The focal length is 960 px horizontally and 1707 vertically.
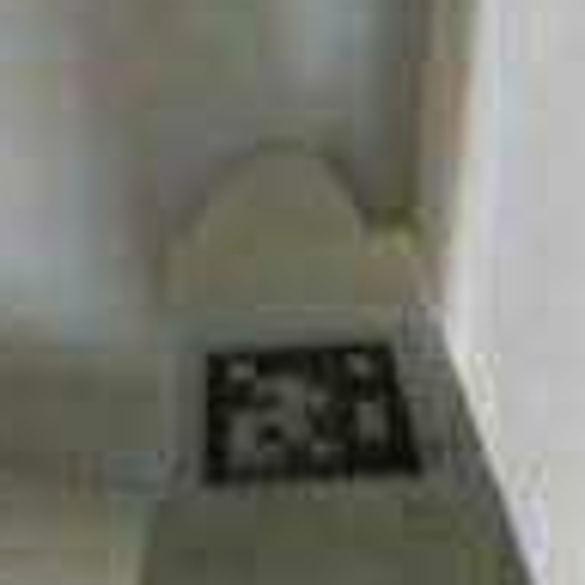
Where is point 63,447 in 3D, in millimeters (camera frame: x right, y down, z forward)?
(-37, 14, 155)

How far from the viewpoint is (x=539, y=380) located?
0.14m

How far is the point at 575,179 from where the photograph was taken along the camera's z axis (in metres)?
0.13

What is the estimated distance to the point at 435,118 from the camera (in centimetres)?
14.4

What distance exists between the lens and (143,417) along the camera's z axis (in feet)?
0.51

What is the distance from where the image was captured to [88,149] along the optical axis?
0.488 feet

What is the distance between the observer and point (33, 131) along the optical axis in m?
0.15

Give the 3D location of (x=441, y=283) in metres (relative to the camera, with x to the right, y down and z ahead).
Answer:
(0.021, -0.001, 0.134)

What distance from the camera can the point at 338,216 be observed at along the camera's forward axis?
0.15 m

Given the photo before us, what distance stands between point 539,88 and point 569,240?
0.01 meters

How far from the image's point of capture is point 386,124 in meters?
0.15

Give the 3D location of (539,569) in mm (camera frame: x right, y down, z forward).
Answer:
(35, 22, 139)

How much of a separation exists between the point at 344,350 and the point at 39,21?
0.07 meters

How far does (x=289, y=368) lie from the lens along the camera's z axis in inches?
3.45

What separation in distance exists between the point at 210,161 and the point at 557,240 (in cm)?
5.3

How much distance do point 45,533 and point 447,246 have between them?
0.06m

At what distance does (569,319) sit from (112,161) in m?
0.07
